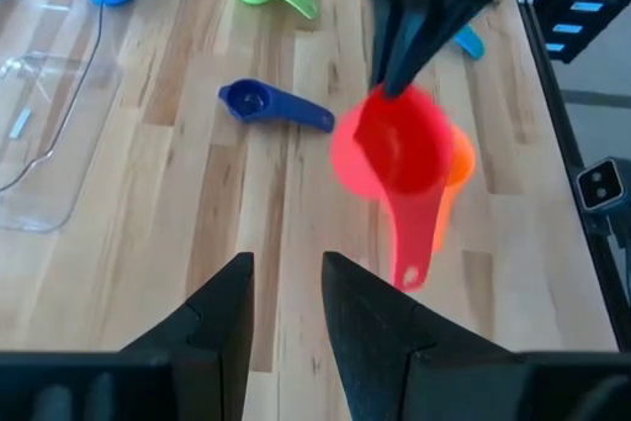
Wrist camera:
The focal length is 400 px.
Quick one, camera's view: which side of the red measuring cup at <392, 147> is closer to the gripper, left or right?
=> Left.
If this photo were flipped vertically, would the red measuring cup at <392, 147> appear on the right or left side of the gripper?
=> Right.
